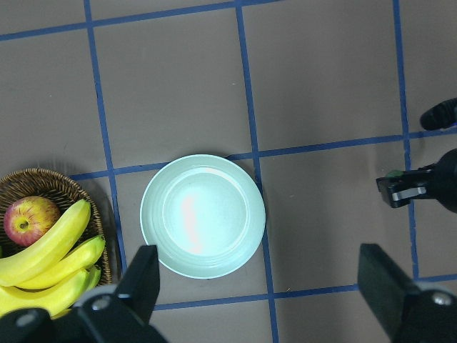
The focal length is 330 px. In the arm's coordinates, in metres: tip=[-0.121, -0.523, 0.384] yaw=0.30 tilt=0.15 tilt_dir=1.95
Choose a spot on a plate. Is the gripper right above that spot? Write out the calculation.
Plate: pixel (202, 209)
Going straight down, the gripper lands at: (250, 182)
Gap right in the picture: about -0.076 m
Gap up in the picture: about -0.043 m
Picture right, in the arm's axes = (cos(yaw), sin(yaw)) = (cos(0.30), sin(0.30)) = (0.955, 0.296)
Picture up, in the arm's axes = (-sin(yaw), cos(yaw)) = (-0.296, 0.955)
Move = gap right * picture right + gap up * picture up = -0.076 * (0.955, 0.296) + (-0.043) * (-0.296, 0.955) = (-0.060, -0.064) m
Target = tip + move = (-0.121, -0.523) + (-0.060, -0.064) = (-0.181, -0.587) m
Distance to move = sqrt((-0.060)^2 + (-0.064)^2) = 0.088 m
Lined up (within 0.02 m)? 0.088 >= 0.02, so no
